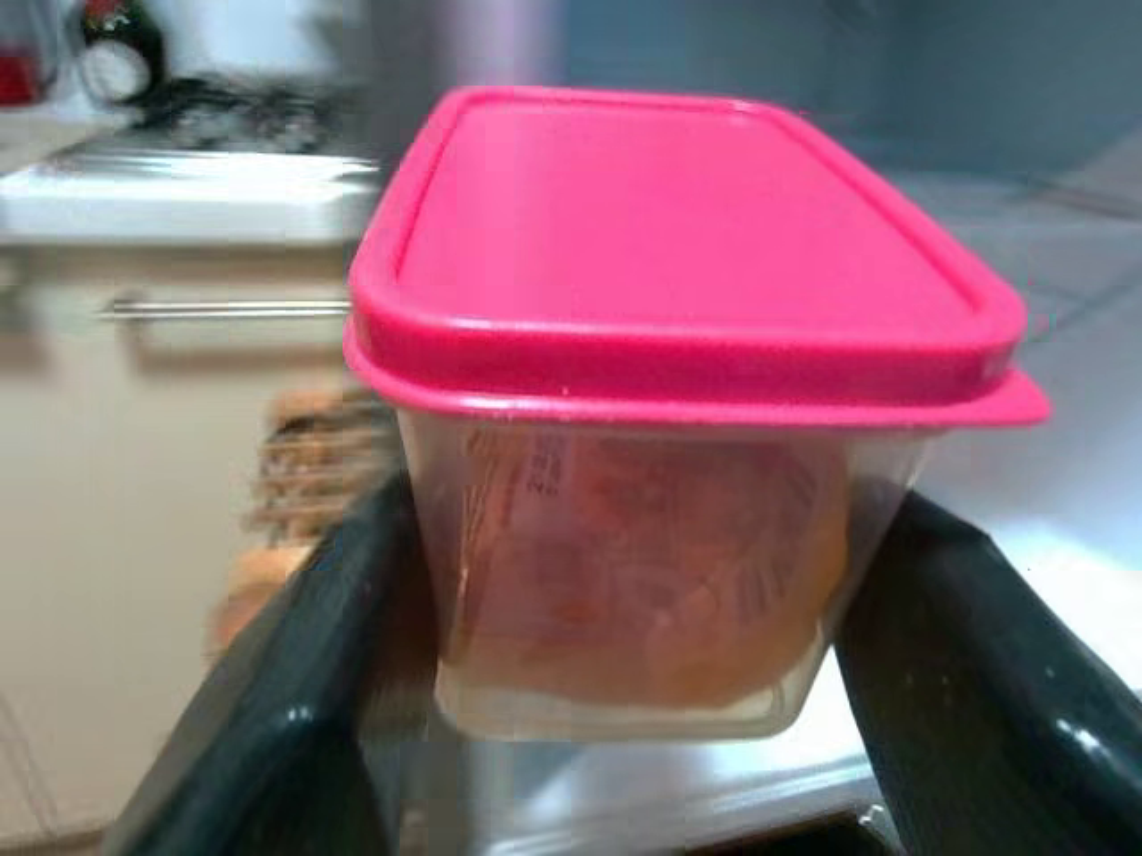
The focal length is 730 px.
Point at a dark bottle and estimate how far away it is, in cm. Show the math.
Position in the image: (120, 52)
Endpoints: (81, 52), (165, 52)
Apparent size = 165 - 81 = 84 px
Real size ~ 10.1 cm
Distance = focal length * real size / apparent size = 730 * 10.1 / 84 = 87.8 cm
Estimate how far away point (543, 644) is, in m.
0.09
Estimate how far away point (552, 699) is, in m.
0.10
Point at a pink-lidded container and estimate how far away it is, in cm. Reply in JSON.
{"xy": [671, 346], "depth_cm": 5.9}
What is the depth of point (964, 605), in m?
0.07
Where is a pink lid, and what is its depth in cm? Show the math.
Position in the image: (584, 257)
Endpoints: (362, 248), (986, 268)
Apparent size = sqrt((986 - 362)**2 + (268 - 248)**2) = 624 px
Real size ~ 6.2 cm
Distance = focal length * real size / apparent size = 730 * 6.2 / 624 = 7.3 cm
